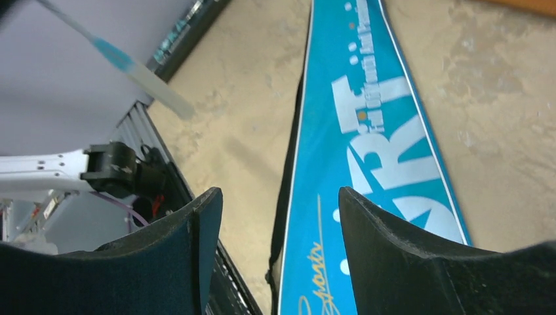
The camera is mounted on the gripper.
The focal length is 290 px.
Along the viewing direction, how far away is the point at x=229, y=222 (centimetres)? 48.6 centimetres
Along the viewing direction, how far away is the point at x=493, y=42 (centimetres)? 35.1 centimetres
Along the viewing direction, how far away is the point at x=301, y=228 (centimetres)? 38.2 centimetres
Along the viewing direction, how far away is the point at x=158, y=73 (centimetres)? 69.2 centimetres
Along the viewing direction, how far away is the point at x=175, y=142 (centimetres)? 63.2 centimetres
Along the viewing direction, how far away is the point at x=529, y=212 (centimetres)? 28.8 centimetres
